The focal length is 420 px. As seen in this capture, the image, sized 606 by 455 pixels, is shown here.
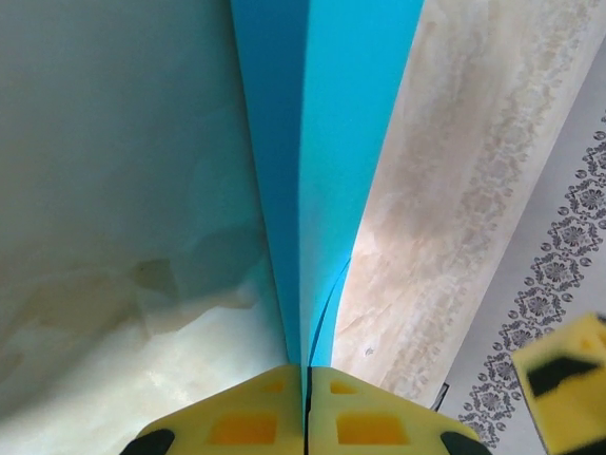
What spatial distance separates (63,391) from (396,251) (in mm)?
159

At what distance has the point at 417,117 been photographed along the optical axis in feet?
0.537

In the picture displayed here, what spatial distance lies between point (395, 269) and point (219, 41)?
16.4cm

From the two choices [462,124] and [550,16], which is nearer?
[462,124]

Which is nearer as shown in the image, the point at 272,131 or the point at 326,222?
the point at 272,131

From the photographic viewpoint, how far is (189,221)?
8.9 centimetres

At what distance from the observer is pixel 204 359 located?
114 mm

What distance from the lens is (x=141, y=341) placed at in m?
0.092

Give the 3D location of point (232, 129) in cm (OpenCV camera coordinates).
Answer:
(-1.5, -2.1, 8.9)

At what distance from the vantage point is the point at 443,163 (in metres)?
0.212

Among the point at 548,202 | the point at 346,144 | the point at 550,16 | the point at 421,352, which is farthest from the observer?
the point at 548,202

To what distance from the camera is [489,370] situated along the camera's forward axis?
2.210ft

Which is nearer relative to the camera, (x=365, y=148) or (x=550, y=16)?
(x=365, y=148)

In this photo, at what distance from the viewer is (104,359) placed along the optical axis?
8.5 centimetres

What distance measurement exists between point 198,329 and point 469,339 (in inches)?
26.77

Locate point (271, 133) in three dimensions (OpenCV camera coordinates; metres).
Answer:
(-0.007, -0.020, 0.091)

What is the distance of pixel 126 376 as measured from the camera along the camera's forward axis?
0.092 meters

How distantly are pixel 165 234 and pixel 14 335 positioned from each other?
0.102 ft

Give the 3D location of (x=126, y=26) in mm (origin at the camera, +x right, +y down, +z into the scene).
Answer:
(-27, -31, 64)

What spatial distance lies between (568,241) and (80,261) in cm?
70.3

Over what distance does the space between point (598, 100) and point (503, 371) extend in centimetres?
43.8

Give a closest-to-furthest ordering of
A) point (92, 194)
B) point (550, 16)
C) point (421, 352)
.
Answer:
point (92, 194) < point (550, 16) < point (421, 352)

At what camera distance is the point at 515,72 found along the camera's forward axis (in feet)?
0.841
